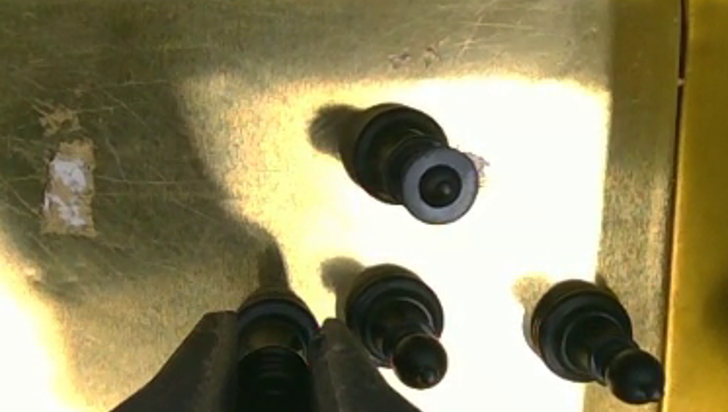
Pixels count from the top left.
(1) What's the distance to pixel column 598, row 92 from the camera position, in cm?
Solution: 17
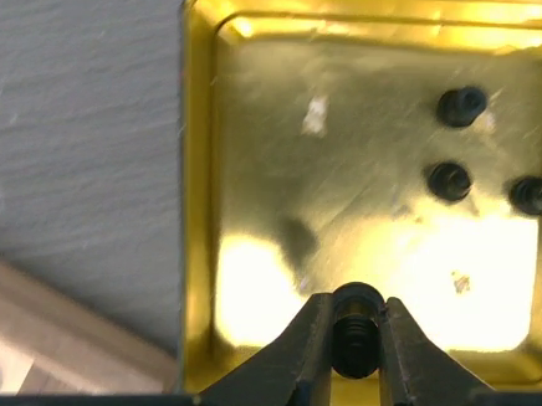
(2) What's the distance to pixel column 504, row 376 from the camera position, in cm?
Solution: 24
